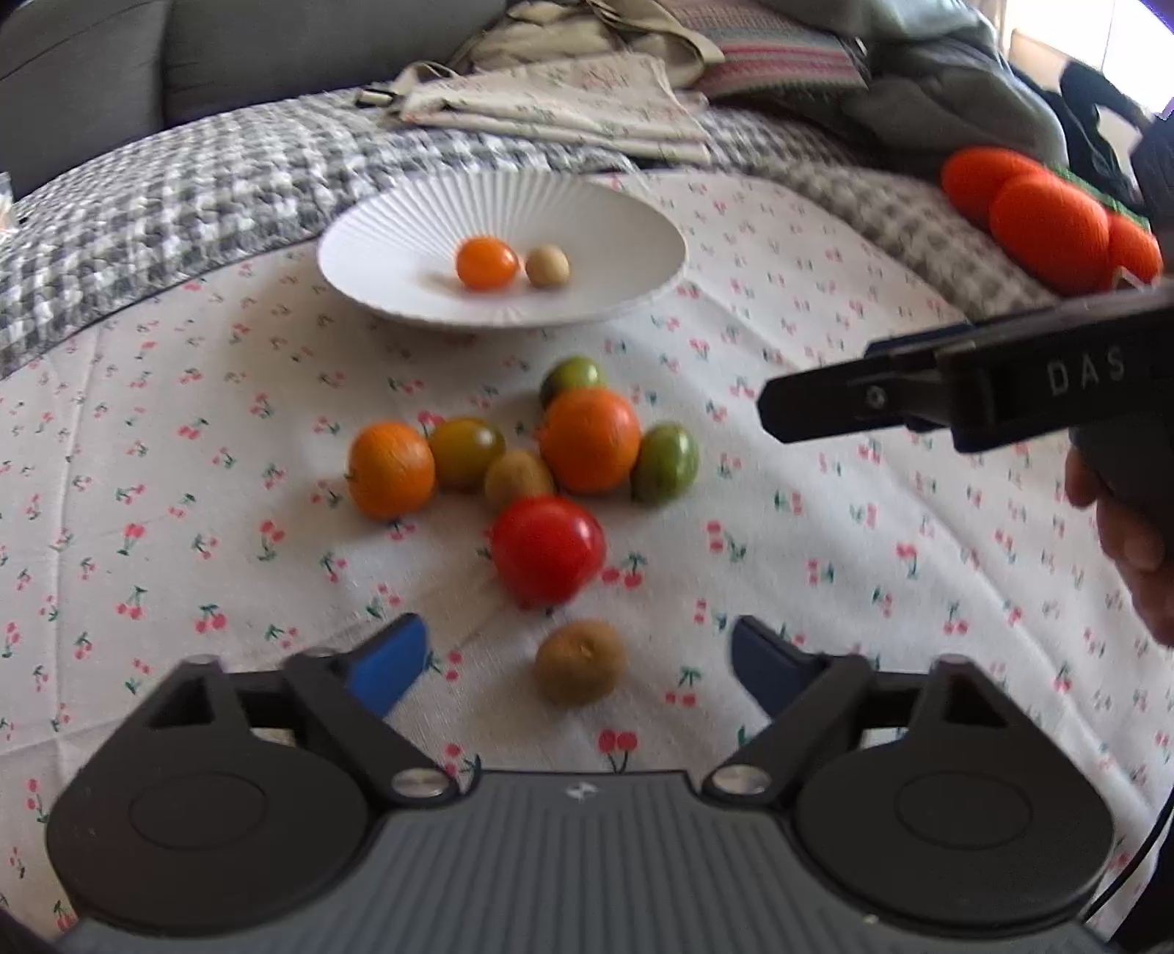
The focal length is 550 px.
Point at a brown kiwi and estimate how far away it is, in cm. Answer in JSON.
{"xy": [580, 671], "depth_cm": 15.5}
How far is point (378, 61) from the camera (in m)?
0.594
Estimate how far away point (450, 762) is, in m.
0.150
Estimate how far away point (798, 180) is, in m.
0.448
